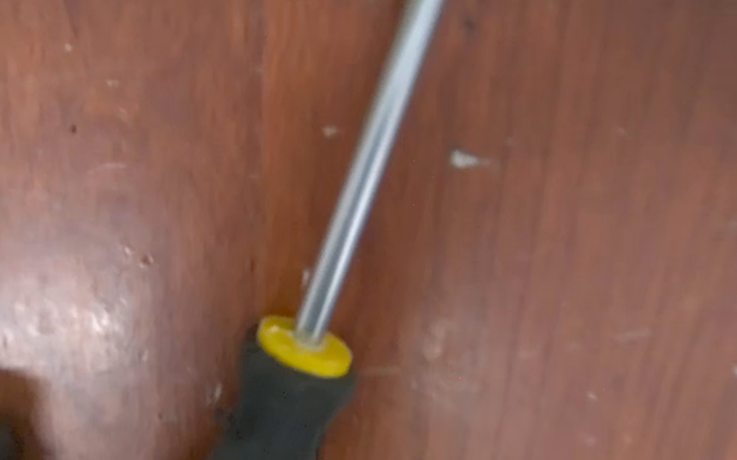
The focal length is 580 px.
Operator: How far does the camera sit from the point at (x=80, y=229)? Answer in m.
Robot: 0.081 m or so.
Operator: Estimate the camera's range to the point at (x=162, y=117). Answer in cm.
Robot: Roughly 8.0 cm.
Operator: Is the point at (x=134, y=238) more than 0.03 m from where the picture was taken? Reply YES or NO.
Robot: YES.
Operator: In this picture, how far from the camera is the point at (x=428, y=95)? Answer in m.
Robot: Estimated at 0.087 m.
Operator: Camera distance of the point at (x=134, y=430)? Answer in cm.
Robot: That's 9.0 cm.
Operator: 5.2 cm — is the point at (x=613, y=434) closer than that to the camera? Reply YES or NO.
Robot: NO.
